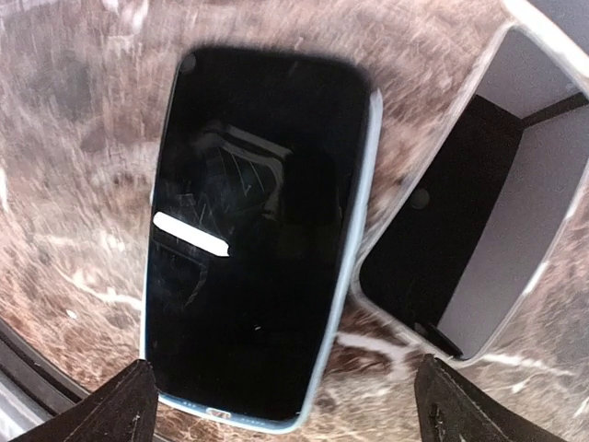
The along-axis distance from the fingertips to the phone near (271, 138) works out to 1.9 in.
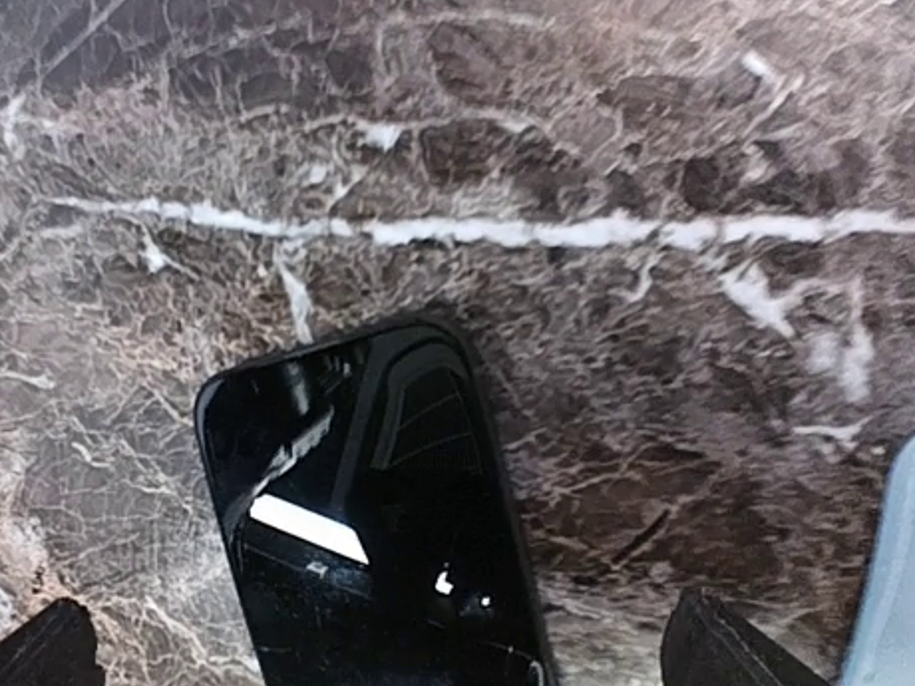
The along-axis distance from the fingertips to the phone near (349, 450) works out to 2.3 in.
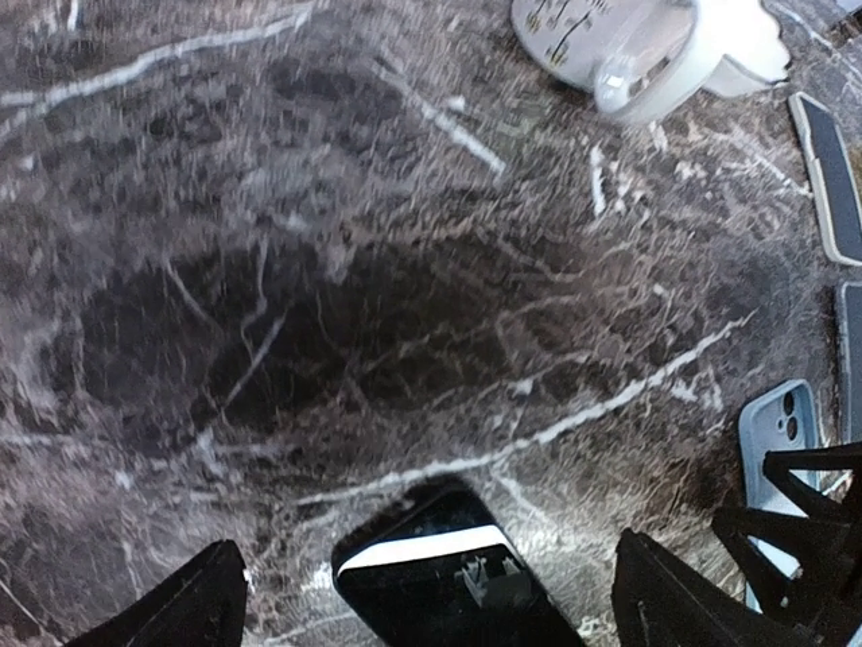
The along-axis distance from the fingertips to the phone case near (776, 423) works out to 4.8 in.
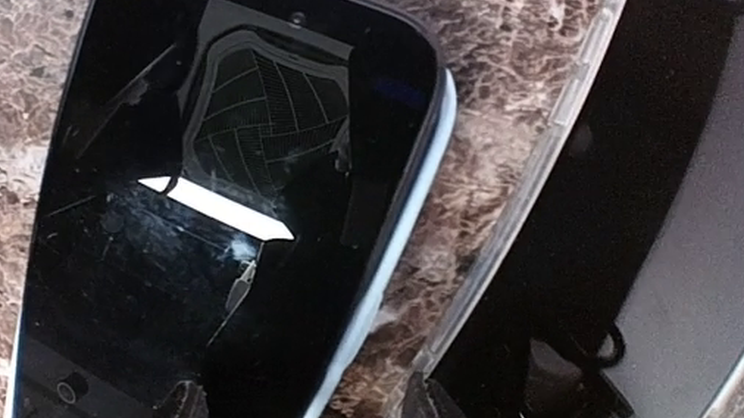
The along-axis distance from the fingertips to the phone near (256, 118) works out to 0.9 in.
